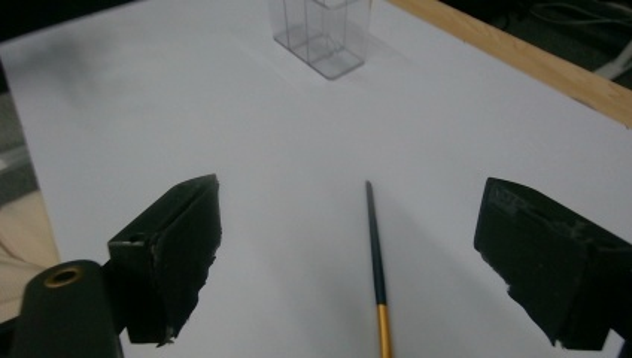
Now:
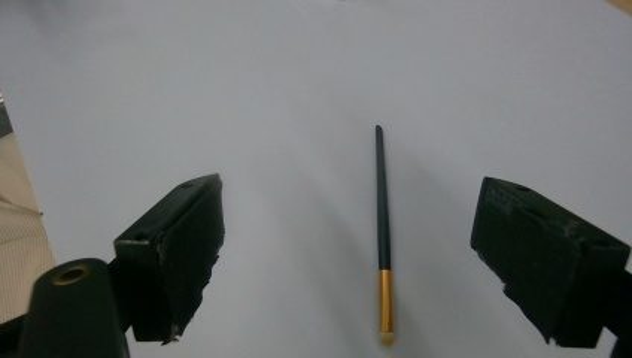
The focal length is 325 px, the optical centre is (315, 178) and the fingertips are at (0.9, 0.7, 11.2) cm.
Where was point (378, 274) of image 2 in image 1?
[375, 309]
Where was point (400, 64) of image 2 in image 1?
[383, 132]
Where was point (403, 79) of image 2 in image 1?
[387, 144]
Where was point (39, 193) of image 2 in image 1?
[58, 227]
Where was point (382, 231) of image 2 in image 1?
[377, 269]
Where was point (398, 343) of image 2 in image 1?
out of view
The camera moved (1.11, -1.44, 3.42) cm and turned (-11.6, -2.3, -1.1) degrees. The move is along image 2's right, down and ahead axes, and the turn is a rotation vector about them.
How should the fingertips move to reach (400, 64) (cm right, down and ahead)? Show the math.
Same point in image 1: (383, 132)
Lens distortion: small
Corrected for the turn = (383, 132) rotated by (11.6, 2.3, 1.1) degrees = (402, 63)
Parallax in x = 402 - 400 = 2 px, too small to triangulate
Depth ~ 28.0 cm
Right of the camera = (x - centre x) * depth / focal length = (400 - 315) * 28.0 / 325 = 7.3 cm
Down from the camera = (y - centre y) * depth / focal length = (64 - 178) * 28.0 / 325 = -9.8 cm
Offset = (right, down, depth) - fingertips = (7.3, -9.8, 28.0) - (0.9, 0.7, 11.2) = (6.4, -10.5, 16.8) cm
Between the fingers? no
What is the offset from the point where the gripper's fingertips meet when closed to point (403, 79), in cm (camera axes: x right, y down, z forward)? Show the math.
Same point in image 1: (387, 144)
Lens distortion: small
Corrected for the turn = (387, 144) rotated by (11.6, 2.3, 1.1) degrees = (406, 76)
Parallax in x = 406 - 403 = 3 px, too small to triangulate
Depth ~ 27.3 cm
Right of the camera = (x - centre x) * depth / focal length = (403 - 315) * 27.3 / 325 = 7.4 cm
Down from the camera = (y - centre y) * depth / focal length = (79 - 178) * 27.3 / 325 = -8.3 cm
Offset = (right, down, depth) - fingertips = (7.4, -8.3, 27.3) - (0.9, 0.7, 11.2) = (6.5, -9.0, 16.1) cm
Between the fingers? no
